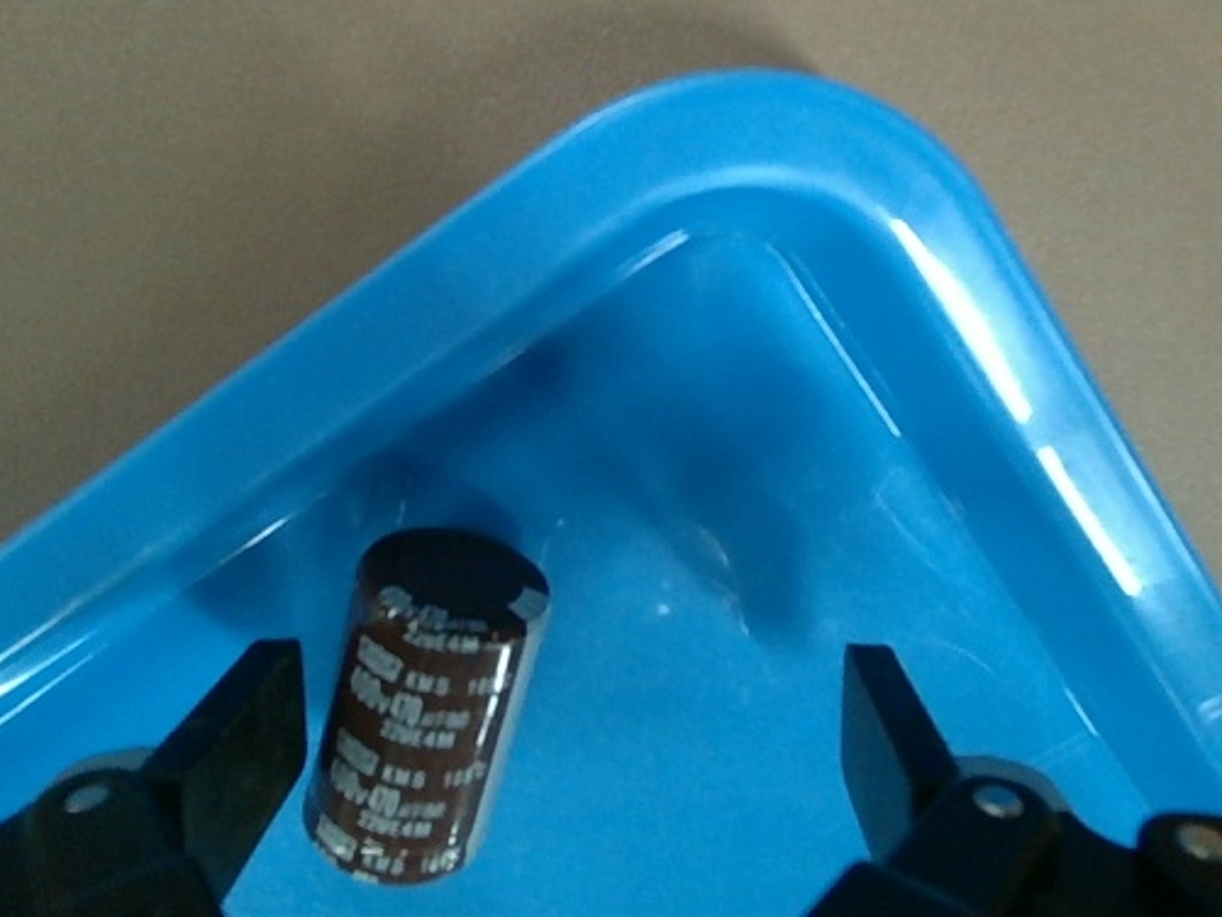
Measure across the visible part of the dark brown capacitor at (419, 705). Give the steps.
Physical size ≈ 2.7 cm
Edges: (337, 687), (513, 726)
Size in pixels = √((513 - 337)² + (726 - 687)²) = 180 px
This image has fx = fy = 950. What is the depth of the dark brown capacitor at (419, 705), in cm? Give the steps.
Distance = focal length × physical size / size in pixels = 950 × 2.7 / 180 = 14.2 cm
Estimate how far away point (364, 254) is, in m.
0.147
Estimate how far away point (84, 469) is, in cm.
15.6
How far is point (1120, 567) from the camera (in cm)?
12.9
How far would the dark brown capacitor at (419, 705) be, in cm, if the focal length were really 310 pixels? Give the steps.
Distance = focal length × physical size / size in pixels = 310 × 2.7 / 180 = 4.7 cm
